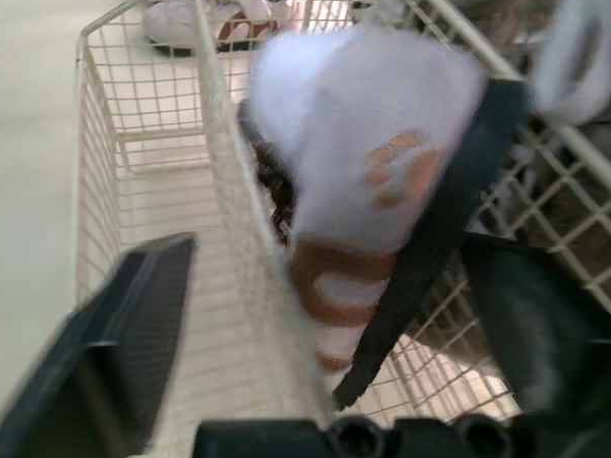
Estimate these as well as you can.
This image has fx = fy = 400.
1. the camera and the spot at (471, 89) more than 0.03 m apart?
yes
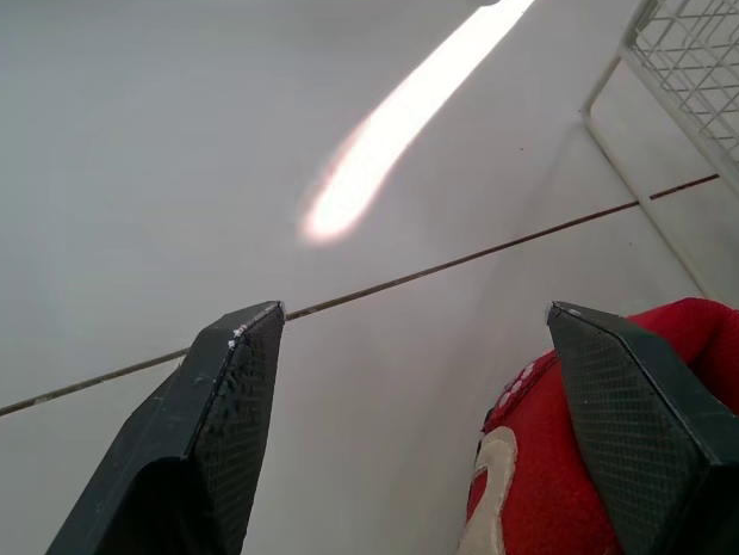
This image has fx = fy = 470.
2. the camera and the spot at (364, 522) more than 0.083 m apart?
yes
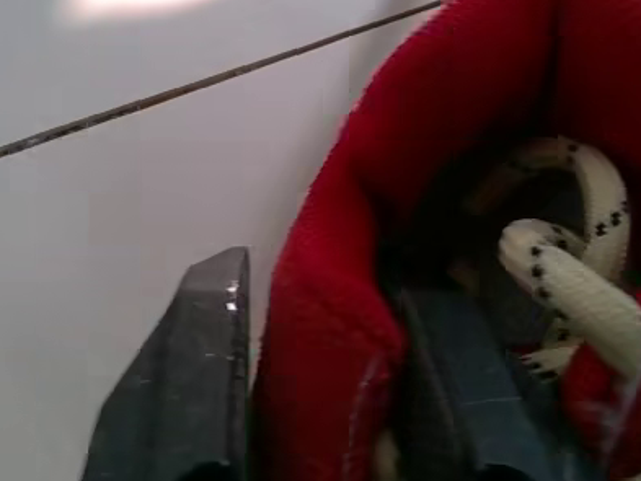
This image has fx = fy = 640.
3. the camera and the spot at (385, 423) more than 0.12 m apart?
no
